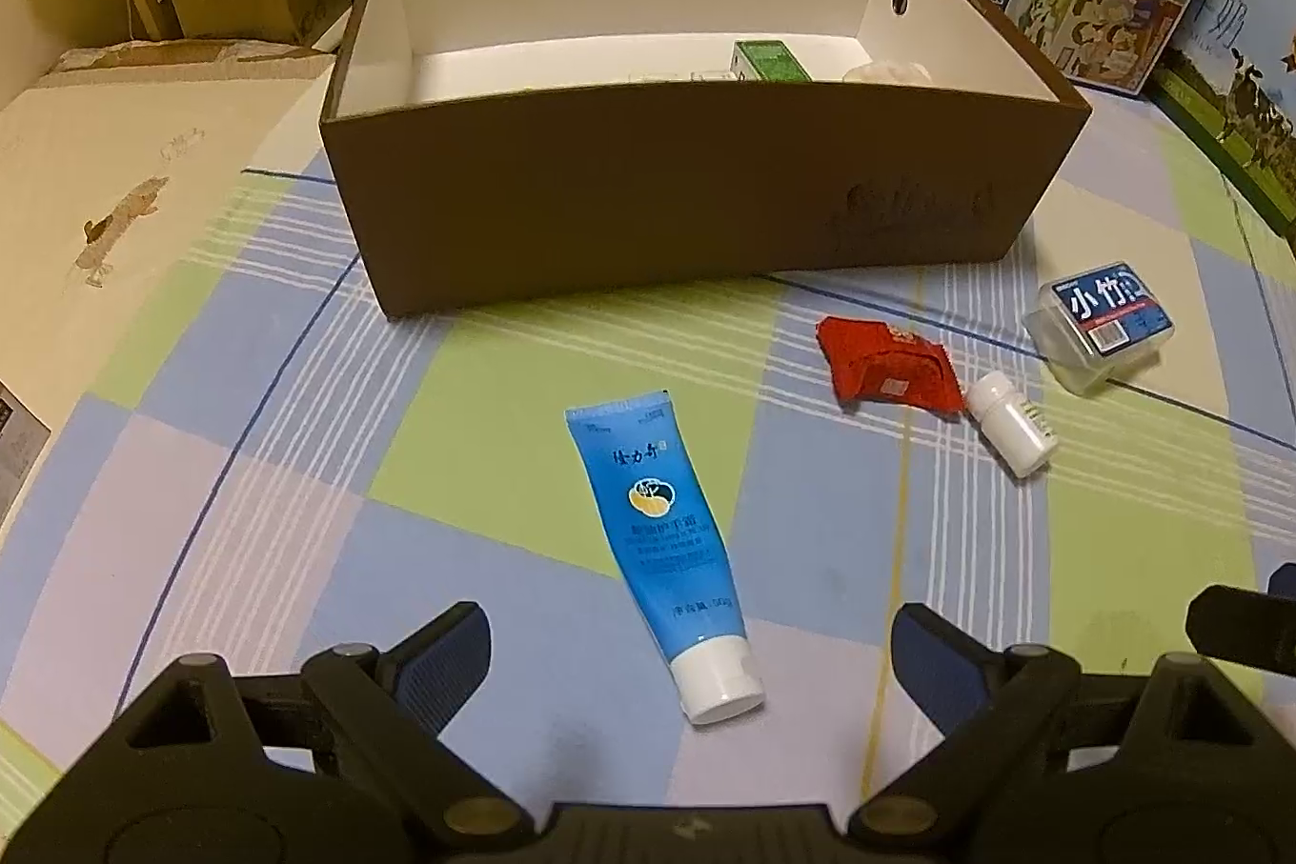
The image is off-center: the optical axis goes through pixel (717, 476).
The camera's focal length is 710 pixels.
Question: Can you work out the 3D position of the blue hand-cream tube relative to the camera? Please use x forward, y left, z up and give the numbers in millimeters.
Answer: (272, 13, -33)

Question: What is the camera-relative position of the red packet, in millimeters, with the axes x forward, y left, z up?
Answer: (310, -85, 35)

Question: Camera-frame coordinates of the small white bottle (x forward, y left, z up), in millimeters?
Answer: (302, -147, 6)

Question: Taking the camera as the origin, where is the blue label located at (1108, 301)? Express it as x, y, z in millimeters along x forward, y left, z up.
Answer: (337, -229, 76)

